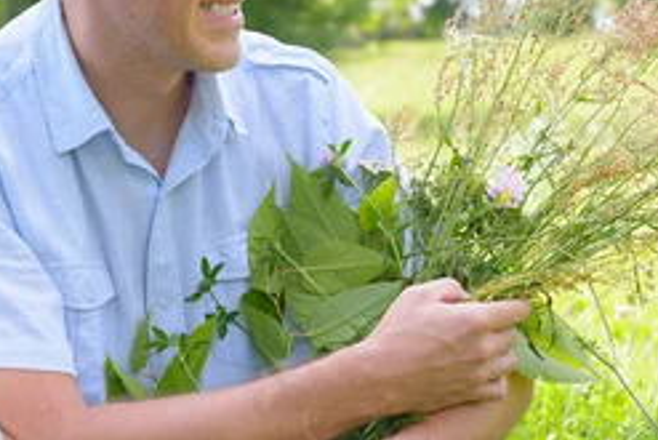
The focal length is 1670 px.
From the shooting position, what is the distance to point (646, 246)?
259 centimetres

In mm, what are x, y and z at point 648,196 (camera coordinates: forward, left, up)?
(2571, -491, 37)

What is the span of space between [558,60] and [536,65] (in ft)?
0.11

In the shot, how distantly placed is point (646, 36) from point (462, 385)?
585 millimetres

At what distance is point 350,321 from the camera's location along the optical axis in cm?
261

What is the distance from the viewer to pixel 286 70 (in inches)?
117

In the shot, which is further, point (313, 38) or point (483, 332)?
point (313, 38)

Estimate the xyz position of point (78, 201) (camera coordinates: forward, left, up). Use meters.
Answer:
(2.71, 0.41, 0.03)

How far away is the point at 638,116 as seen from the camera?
265 centimetres

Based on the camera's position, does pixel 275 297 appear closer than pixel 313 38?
Yes

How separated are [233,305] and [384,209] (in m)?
0.33

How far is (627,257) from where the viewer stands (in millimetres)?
2600

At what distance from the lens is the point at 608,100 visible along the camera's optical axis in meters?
2.48

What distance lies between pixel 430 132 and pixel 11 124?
0.82 meters

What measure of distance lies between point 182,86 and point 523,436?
4.76 ft

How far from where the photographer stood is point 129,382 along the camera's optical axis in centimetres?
261

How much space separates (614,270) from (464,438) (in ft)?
1.14

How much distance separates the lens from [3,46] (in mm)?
2799

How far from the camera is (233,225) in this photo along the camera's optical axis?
285 cm

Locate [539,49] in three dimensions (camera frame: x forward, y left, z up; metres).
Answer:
(2.67, -0.34, 0.27)
